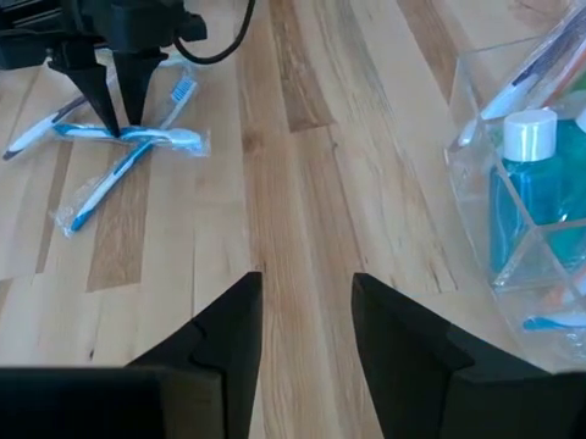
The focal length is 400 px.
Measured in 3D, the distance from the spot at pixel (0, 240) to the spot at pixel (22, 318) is 0.092 m.
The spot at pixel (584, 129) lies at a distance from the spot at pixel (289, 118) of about 0.217 m.
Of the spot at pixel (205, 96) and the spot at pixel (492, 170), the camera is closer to the spot at pixel (492, 170).
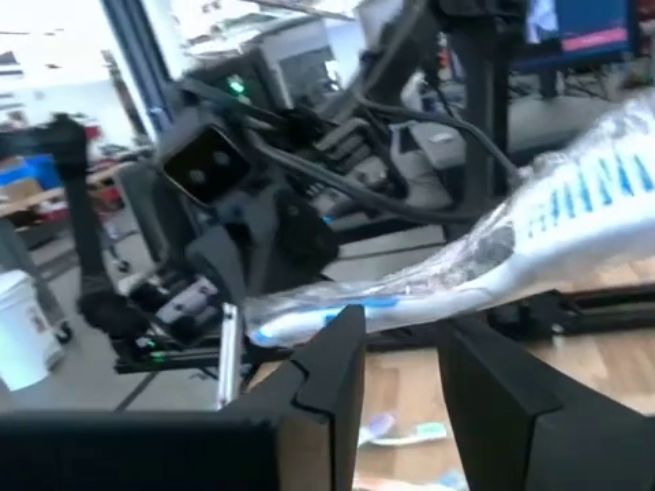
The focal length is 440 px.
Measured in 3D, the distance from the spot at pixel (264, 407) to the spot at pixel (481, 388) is 0.038 m.
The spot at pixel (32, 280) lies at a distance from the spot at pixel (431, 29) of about 3.055 m.
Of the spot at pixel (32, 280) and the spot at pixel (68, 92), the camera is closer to the spot at pixel (32, 280).
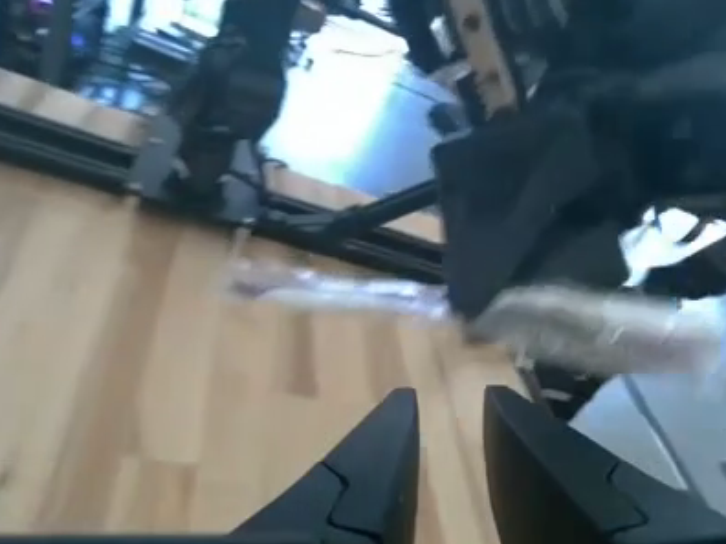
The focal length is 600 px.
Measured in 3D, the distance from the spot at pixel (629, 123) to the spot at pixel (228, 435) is 0.329 m.
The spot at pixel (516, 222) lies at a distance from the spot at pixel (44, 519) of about 0.302 m.
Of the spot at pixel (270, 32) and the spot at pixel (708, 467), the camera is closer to the spot at pixel (270, 32).
